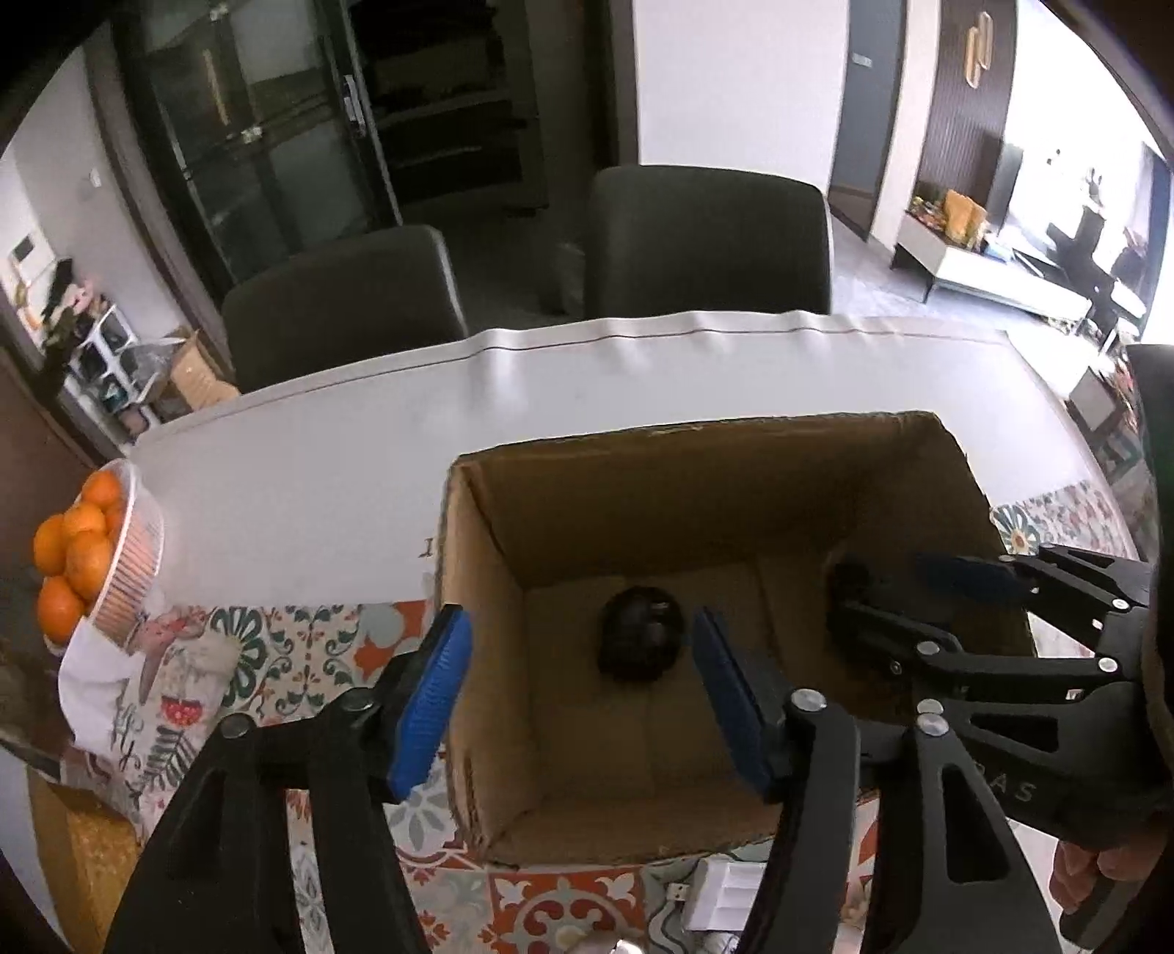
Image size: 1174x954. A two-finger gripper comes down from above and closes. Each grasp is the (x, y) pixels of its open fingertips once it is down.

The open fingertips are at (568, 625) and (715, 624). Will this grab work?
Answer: Yes

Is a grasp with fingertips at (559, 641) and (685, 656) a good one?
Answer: No

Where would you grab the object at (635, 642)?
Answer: [[580, 637], [703, 637]]

